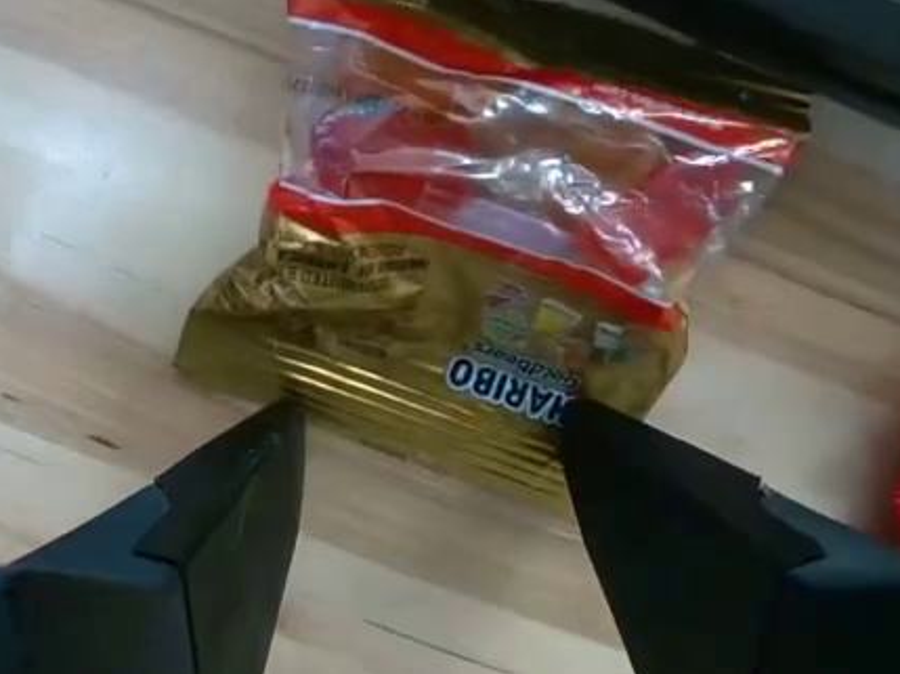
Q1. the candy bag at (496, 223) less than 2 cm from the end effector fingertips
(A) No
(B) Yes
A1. A

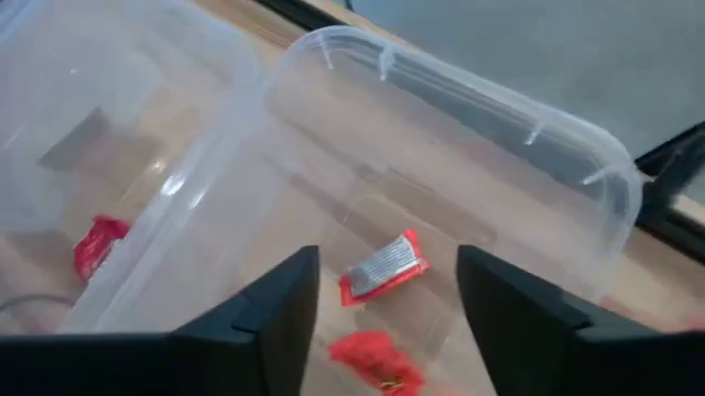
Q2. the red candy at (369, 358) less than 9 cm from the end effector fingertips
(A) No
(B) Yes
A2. A

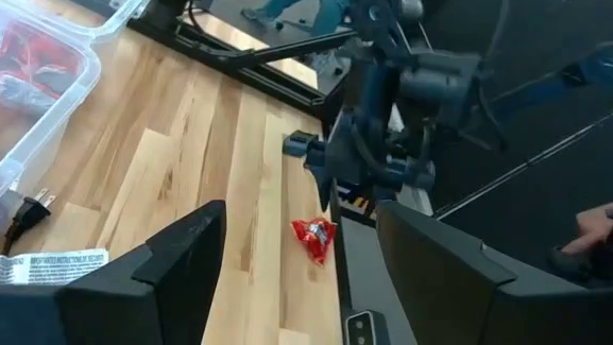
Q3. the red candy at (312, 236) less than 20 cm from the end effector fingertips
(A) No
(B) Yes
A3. A

